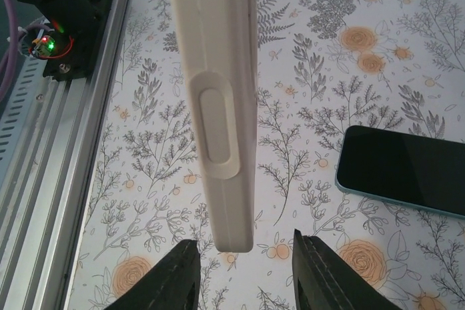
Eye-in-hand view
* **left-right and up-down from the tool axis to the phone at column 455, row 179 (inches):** 7.0 to the right / 2.2 down
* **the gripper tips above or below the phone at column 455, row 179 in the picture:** below
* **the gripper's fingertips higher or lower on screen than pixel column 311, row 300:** higher
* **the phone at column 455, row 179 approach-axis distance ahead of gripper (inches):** 5.8
